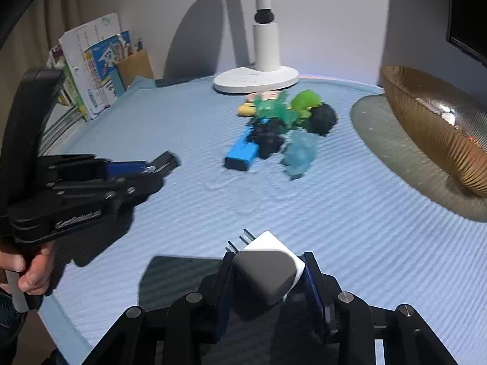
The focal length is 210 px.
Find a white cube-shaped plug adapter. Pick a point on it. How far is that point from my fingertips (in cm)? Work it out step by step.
Where the fingertips would meet: at (268, 260), depth ≈ 12.9 cm
White cube-shaped plug adapter: at (268, 269), depth ≈ 9.9 cm
Ahead = object depth - fingertip depth = 9.9 - 12.9 = -3.0 cm
Right of the fingertips ≈ 0.0 cm
Down from the fingertips ≈ -0.4 cm
Distance = √(ahead² + right² + down²) = √((-3.0)² + 0.0² + (-0.4)²) = 3.0 cm
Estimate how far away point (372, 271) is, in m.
0.118
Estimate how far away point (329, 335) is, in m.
0.062
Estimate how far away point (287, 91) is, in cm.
29.5
